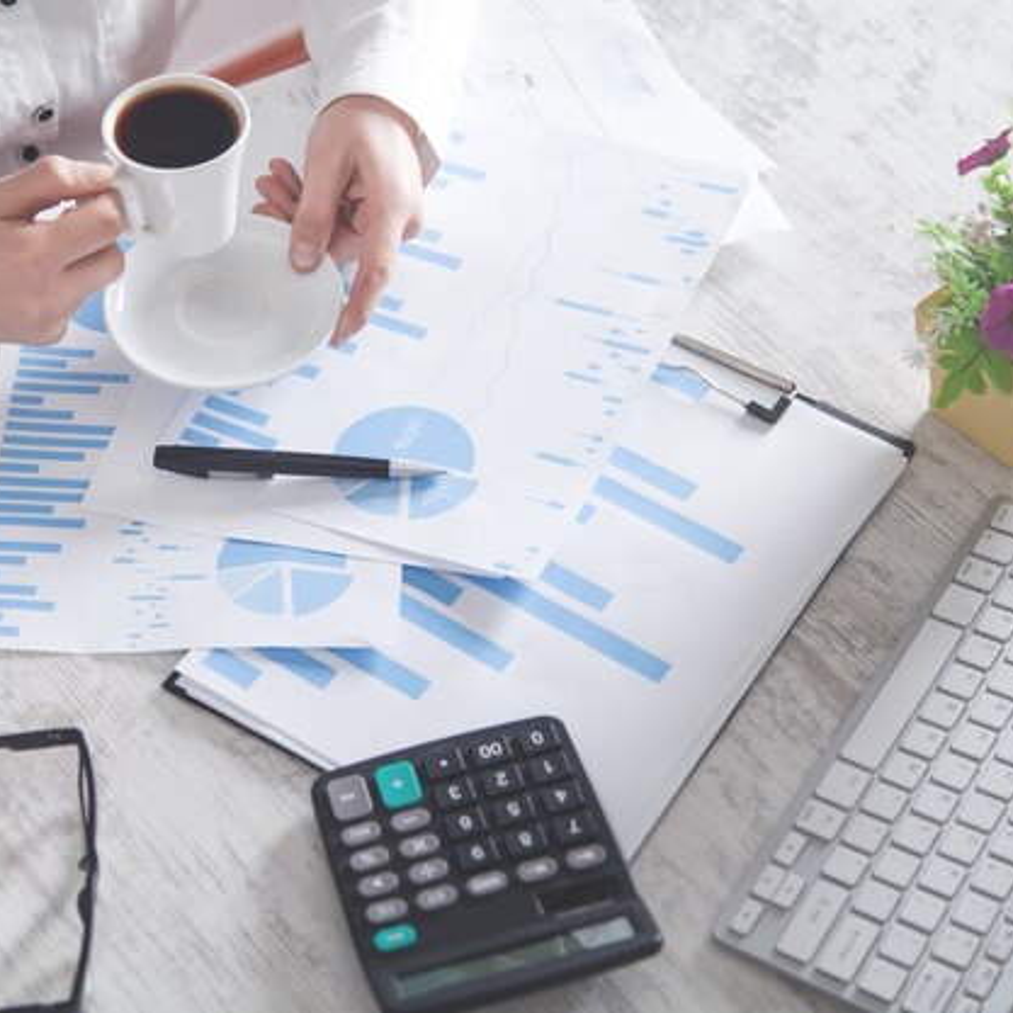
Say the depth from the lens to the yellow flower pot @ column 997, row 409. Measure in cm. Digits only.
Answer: 104
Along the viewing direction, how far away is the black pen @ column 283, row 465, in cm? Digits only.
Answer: 104
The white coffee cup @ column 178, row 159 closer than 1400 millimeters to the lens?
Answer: yes
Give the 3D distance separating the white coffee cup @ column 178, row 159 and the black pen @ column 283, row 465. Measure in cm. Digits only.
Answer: 15
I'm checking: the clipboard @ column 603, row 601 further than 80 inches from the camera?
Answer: no
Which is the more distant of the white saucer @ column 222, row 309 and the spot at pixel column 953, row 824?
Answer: white saucer @ column 222, row 309
